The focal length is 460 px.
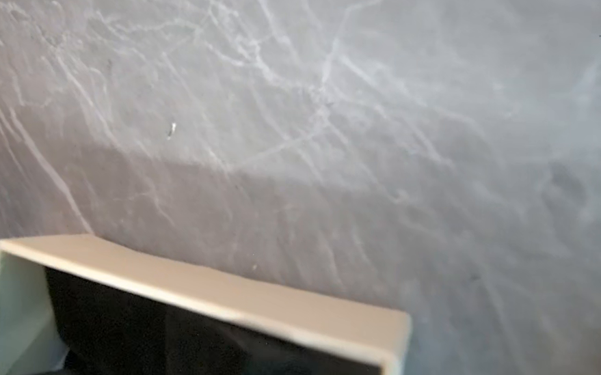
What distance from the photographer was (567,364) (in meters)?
0.095

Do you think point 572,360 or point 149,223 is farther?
point 149,223

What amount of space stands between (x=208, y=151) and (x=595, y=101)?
7.7 cm

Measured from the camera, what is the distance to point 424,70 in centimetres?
10.2

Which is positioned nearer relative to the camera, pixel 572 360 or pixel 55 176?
pixel 572 360

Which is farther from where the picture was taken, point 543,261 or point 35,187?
point 35,187

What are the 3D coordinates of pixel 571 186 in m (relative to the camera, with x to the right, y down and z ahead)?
(0.047, 0.000, 0.096)

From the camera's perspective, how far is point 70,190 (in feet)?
0.406

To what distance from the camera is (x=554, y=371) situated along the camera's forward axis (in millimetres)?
96

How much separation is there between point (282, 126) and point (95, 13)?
0.064 metres

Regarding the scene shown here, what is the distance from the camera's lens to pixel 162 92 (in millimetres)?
117

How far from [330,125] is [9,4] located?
0.353 ft

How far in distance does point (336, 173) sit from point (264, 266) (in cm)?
2.6

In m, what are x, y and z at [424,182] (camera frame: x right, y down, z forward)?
(0.024, -0.001, 0.102)

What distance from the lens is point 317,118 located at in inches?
4.22

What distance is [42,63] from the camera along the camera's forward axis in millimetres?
127

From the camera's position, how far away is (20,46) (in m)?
0.130
